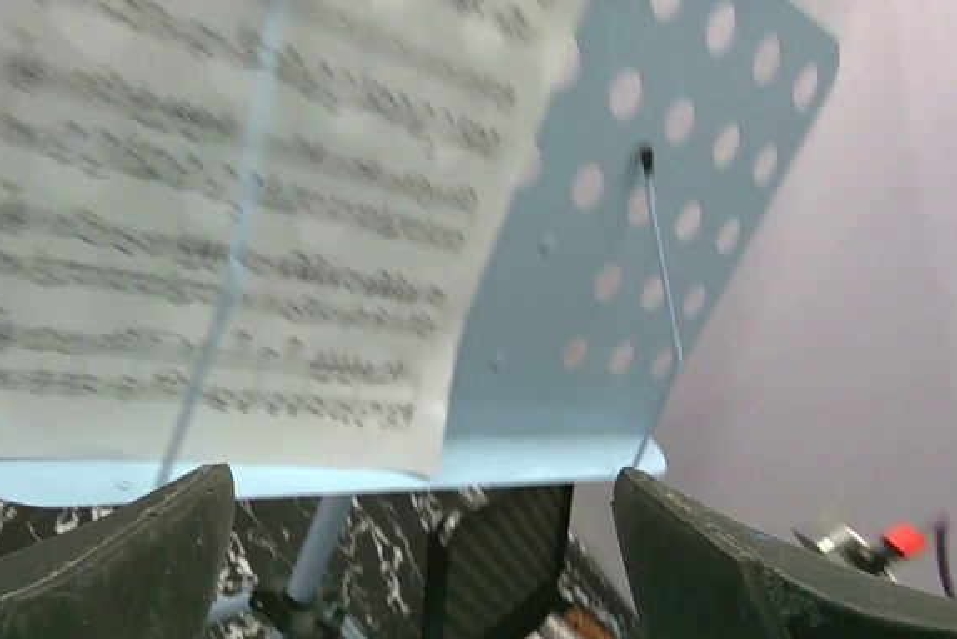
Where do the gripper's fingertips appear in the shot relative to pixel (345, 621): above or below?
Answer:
above
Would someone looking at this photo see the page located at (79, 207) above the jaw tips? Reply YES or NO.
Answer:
YES
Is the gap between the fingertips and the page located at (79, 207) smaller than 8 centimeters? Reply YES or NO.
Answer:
NO
